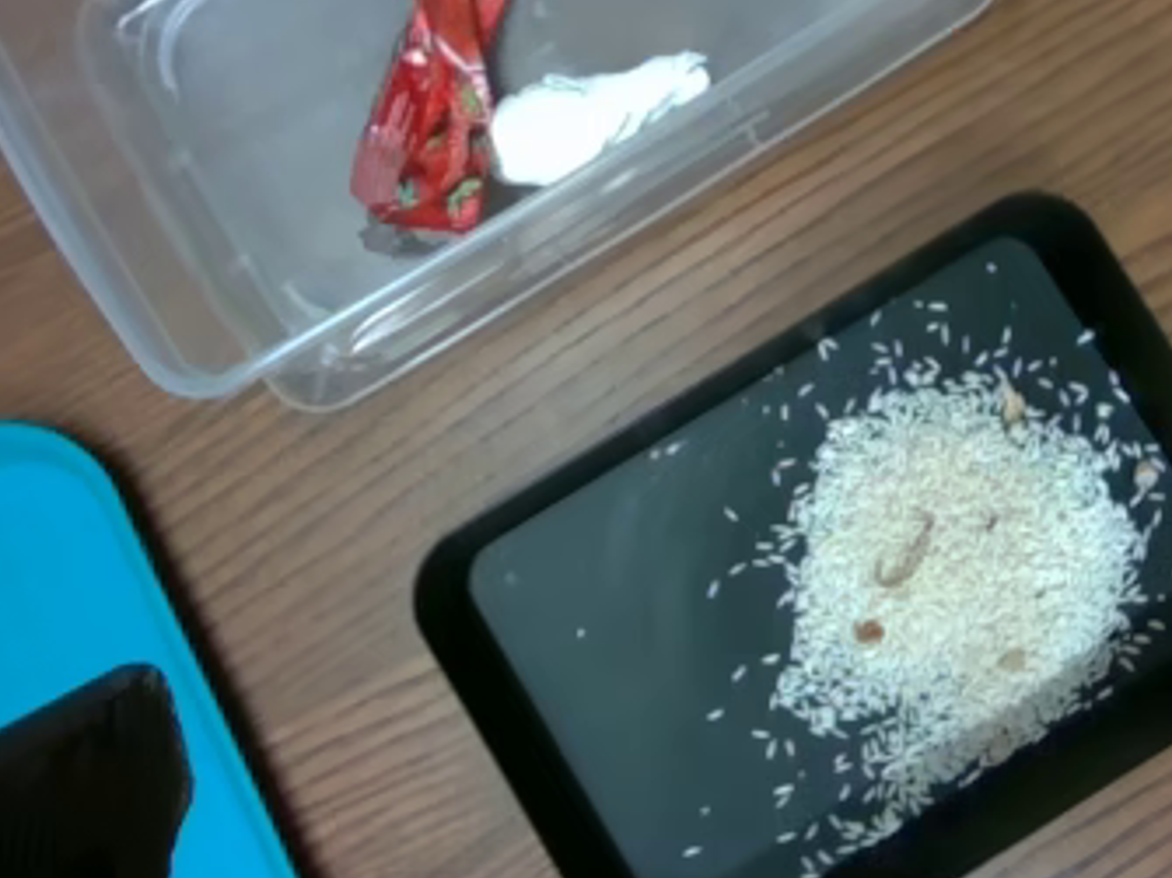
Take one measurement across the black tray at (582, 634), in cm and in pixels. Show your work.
Real size ≈ 19.8 cm
Edges: (724, 373), (1010, 846)
Size in the image = √((1010 - 724)² + (846 - 373)²) = 553 px
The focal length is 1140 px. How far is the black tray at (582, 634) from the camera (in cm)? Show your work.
Depth = focal length × real size / size in the image = 1140 × 19.8 / 553 = 40.8 cm
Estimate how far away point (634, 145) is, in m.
0.363
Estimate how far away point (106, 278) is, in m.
0.330
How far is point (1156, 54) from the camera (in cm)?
44.2
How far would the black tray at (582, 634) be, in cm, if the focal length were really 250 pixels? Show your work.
Depth = focal length × real size / size in the image = 250 × 19.8 / 553 = 9.0 cm
